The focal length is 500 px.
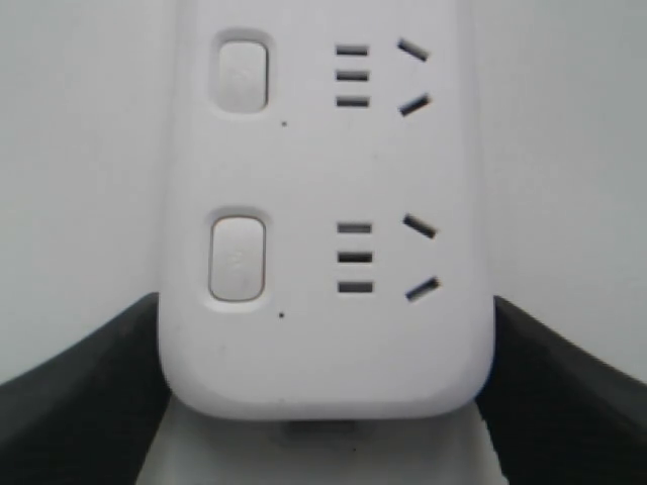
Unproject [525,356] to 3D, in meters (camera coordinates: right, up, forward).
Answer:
(0.037, -0.025, 0.092)

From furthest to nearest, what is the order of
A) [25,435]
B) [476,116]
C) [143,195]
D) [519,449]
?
[143,195]
[476,116]
[519,449]
[25,435]

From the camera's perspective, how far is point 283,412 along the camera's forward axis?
3.47 inches

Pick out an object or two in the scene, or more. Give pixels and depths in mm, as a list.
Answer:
- strip (324,201): 96 mm

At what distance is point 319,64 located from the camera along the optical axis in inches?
4.10

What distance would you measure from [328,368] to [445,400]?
0.022 metres

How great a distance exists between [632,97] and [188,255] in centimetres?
13.5

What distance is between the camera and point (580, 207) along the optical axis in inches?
5.49

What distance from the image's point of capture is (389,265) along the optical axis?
0.094 m

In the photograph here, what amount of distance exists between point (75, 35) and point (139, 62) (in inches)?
0.73

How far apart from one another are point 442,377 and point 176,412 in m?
0.052

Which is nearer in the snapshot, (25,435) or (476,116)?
(25,435)

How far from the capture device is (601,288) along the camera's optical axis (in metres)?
0.135

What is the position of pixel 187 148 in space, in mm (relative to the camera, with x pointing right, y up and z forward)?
(-27, 14, 99)

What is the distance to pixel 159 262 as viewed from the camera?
4.97 inches

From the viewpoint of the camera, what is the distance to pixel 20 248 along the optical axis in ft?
0.408

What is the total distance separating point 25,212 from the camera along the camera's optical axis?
126mm

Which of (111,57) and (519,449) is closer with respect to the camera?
(519,449)
